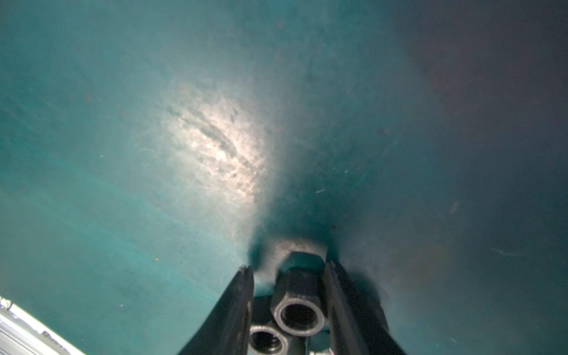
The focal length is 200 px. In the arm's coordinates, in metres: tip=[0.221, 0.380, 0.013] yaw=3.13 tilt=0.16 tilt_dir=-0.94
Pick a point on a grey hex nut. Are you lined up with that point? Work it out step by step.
Grey hex nut: at (296, 304)
Going straight down, the gripper lands at: (283, 286)
Offset right in the picture: about 0.006 m
Offset up in the picture: about 0.001 m
Picture right, in the arm's axes = (cos(yaw), sin(yaw)) = (cos(3.13), sin(3.13)) = (-1.000, 0.012)
Picture up, in the arm's axes = (-sin(yaw), cos(yaw)) = (-0.012, -1.000)
Move = offset right * picture right + offset up * picture up = 0.006 * (-1.000, 0.012) + 0.001 * (-0.012, -1.000) = (-0.006, -0.001) m
Goal = tip + move = (0.221, 0.380) + (-0.006, -0.001) = (0.215, 0.379) m
Length of the move = sqrt((-0.006)^2 + (-0.001)^2) = 0.006 m
Lined up (within 0.02 m)? 0.006 < 0.02, so yes
